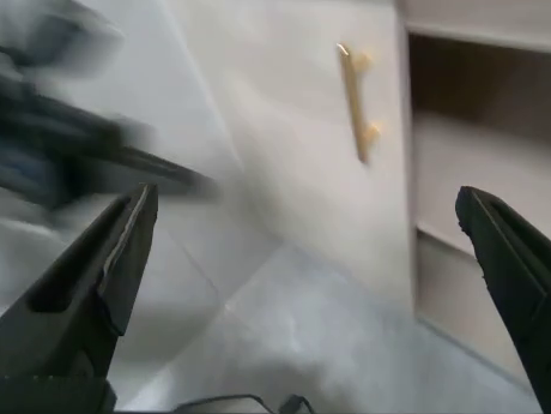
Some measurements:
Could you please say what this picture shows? It shows a slightly blurry view from a gripper's camera of a pale cabinet with a gold handle and an open compartment.
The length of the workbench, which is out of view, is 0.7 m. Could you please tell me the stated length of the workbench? The stated length of the workbench is 0.7 m.
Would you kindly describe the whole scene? A pale cabinet stands on a light grey floor, with a gold bar handle on its front and an open compartment to the right. Dark gripper fingers reach in from both sides, and a blurry dark object is at the upper left. A dark cable can be seen along the bottom edge.
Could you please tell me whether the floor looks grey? Yes, it does.
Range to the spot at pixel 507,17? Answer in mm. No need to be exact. About 256 mm.
